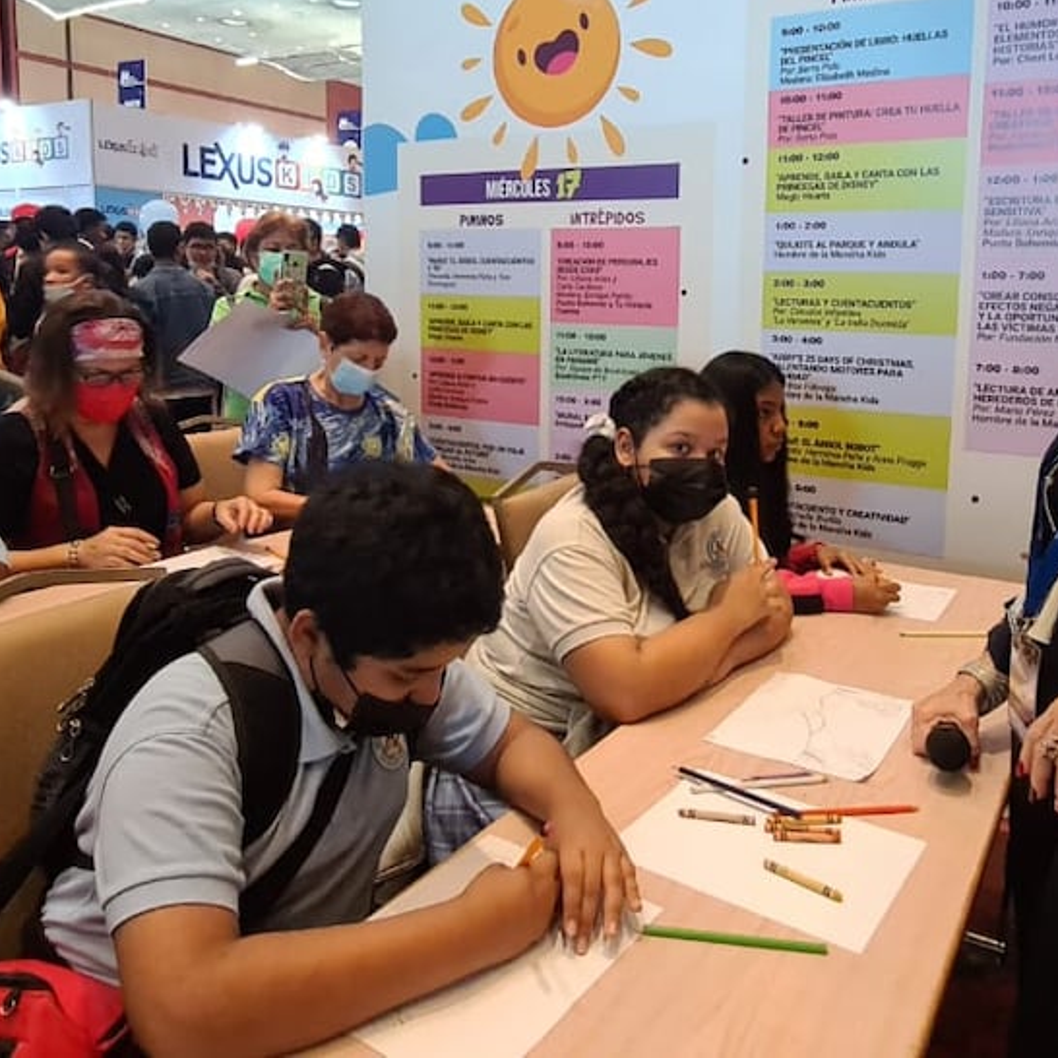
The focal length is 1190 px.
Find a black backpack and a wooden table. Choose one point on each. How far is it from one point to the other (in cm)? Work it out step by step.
Black backpack: at (109, 696), depth ≈ 111.4 cm
Wooden table: at (791, 979), depth ≈ 98.9 cm
Gap across the image ≈ 65.1 cm
Depth gap = 111.4 − 98.9 = 12.5 cm
Distance = √(gap across the image² + depth gap²) = √(65.1² + 12.5²) = 66.3 cm
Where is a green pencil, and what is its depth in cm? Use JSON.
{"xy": [735, 940], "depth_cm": 103.1}
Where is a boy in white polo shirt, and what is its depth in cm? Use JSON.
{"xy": [363, 725], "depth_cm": 108.3}
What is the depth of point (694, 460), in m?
1.630
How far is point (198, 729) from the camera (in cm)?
99.5
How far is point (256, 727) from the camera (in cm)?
102.3
